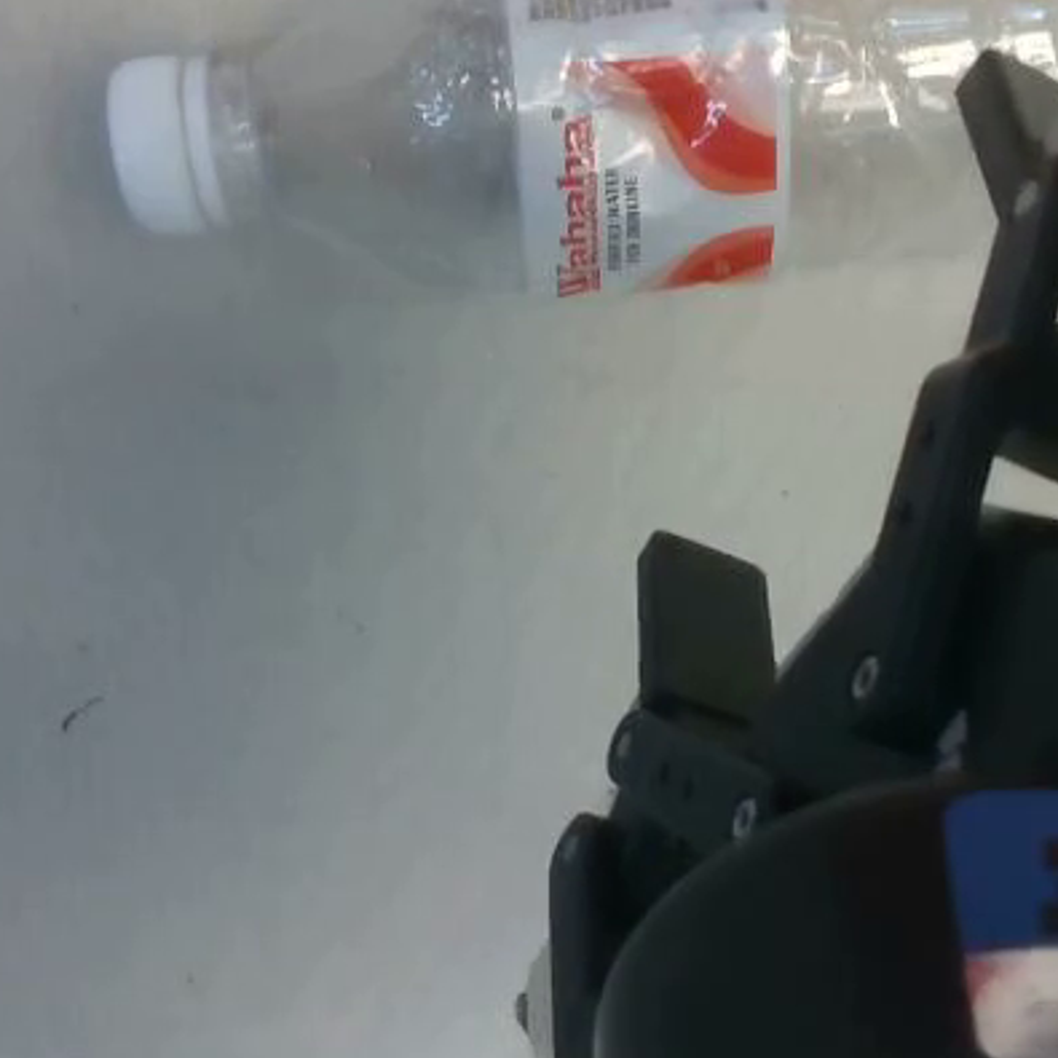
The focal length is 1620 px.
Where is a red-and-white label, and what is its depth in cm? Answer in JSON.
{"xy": [649, 38], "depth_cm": 27.8}
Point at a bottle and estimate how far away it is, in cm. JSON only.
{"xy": [612, 97], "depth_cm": 28.0}
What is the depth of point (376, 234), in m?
0.304
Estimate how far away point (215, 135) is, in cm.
29.4
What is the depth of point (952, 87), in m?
0.285
